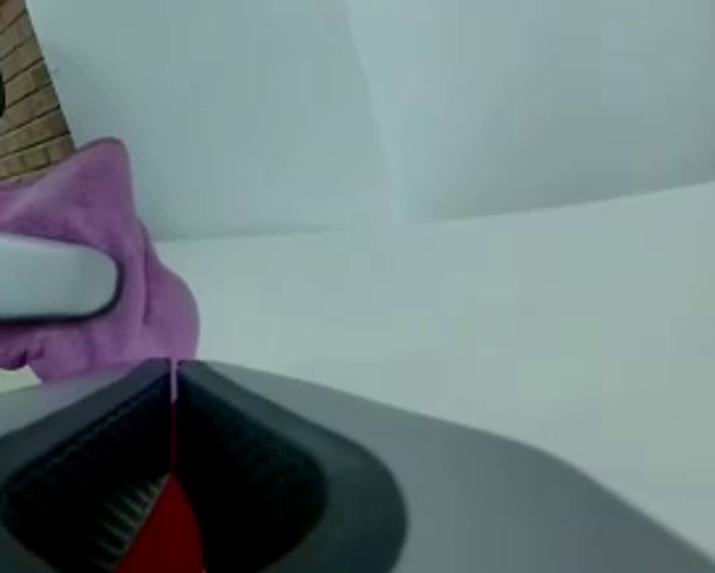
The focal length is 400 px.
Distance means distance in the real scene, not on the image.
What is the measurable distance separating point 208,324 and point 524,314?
0.211 m

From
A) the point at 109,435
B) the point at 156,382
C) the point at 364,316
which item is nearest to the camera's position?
the point at 109,435

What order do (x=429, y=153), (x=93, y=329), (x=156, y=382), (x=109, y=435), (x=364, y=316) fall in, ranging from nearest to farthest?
(x=109, y=435)
(x=156, y=382)
(x=93, y=329)
(x=364, y=316)
(x=429, y=153)

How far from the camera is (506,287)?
0.933 feet

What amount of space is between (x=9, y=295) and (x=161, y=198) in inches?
14.75

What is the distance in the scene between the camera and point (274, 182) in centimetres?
38.4

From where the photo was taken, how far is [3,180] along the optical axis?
0.762 metres

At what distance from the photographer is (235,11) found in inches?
11.33

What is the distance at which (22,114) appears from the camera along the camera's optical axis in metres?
0.626

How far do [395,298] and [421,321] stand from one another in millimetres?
31

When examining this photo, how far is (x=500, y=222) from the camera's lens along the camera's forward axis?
1.161ft

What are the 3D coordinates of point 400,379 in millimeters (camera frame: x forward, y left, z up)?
(235, -24, -50)

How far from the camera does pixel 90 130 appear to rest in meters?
0.394

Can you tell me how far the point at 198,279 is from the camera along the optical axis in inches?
13.86

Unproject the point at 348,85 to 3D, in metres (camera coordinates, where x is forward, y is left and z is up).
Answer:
(0.317, -0.001, 0.166)

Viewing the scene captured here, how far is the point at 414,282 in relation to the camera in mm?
308

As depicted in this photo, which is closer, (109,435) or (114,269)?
(109,435)

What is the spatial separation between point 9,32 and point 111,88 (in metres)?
0.562

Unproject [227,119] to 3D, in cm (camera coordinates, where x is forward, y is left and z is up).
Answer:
(35.2, 12.0, 16.1)

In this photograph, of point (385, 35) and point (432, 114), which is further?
point (432, 114)

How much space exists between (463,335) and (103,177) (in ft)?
0.703

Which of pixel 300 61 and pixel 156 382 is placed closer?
pixel 156 382

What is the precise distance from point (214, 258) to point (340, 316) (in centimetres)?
16.8
